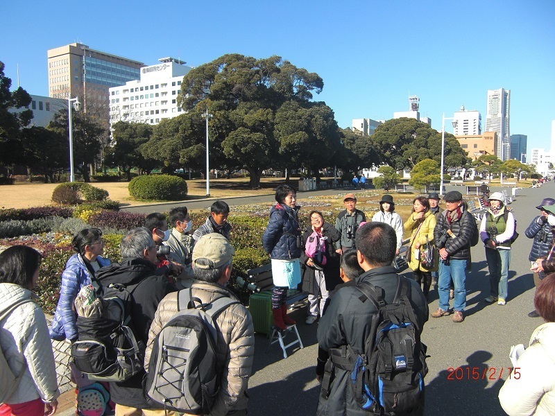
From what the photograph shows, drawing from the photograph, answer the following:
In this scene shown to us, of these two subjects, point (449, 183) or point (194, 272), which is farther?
point (449, 183)

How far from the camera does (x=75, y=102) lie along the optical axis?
105ft

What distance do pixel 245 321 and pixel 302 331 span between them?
11.0 ft

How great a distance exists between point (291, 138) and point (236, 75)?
810 cm

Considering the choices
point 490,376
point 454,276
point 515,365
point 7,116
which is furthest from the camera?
point 7,116

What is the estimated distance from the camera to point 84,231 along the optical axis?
3525 mm

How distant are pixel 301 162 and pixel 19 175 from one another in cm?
2961

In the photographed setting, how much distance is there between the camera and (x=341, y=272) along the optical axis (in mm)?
3797

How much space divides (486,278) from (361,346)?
7092 mm

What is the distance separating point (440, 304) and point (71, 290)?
16.3 ft

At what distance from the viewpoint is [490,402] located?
12.2ft

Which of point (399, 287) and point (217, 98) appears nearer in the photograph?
point (399, 287)

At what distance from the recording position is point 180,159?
35750 millimetres

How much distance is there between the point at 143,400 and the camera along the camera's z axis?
2699 mm

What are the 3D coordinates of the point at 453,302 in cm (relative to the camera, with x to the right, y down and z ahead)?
(283, 152, 645)

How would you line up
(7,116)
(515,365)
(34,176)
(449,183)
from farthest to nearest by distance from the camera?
(449,183), (34,176), (7,116), (515,365)

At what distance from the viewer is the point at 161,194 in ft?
90.9

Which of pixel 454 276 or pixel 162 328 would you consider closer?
pixel 162 328

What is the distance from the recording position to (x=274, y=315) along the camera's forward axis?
4820 millimetres

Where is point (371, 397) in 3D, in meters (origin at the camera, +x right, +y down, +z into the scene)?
(0.51, 1.03, 2.19)

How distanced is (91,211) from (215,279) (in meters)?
13.2

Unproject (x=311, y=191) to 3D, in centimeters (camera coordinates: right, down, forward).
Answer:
(368, -182, 4300)

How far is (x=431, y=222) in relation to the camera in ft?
20.8
